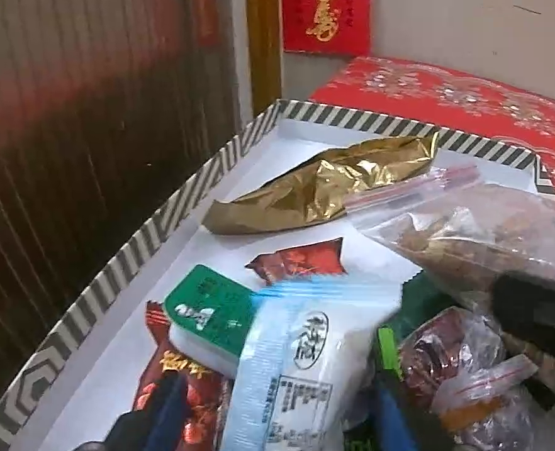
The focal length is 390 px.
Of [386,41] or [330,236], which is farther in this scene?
[386,41]

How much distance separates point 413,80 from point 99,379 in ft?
1.801

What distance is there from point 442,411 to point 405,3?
0.692 meters

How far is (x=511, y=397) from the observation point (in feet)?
0.333

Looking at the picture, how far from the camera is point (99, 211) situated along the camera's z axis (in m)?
0.444

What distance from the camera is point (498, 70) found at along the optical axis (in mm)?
584

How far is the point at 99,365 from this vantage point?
159 millimetres

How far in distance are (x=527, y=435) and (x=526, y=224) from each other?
7.3 cm

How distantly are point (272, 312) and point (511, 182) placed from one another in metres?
0.260

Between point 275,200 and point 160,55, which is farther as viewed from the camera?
point 160,55

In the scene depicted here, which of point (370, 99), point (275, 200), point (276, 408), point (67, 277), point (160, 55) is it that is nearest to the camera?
point (276, 408)

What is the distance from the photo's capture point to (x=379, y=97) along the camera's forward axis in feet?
1.477

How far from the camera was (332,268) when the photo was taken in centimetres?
17.6

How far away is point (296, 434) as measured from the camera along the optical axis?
0.086 metres

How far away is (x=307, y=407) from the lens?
0.089 metres

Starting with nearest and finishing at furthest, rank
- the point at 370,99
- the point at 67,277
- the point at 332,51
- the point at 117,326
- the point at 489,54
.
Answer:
1. the point at 117,326
2. the point at 67,277
3. the point at 370,99
4. the point at 489,54
5. the point at 332,51

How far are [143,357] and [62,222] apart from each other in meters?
0.296

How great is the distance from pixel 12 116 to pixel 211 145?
39.7 centimetres

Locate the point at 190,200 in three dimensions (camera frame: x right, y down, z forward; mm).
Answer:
(-50, -15, 219)

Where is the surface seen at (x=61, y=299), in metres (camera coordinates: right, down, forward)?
(-0.256, 0.079, 0.402)

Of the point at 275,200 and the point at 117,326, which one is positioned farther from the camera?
the point at 275,200

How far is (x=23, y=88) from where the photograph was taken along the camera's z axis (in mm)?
302

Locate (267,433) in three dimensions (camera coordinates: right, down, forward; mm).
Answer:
(-3, 53, 89)
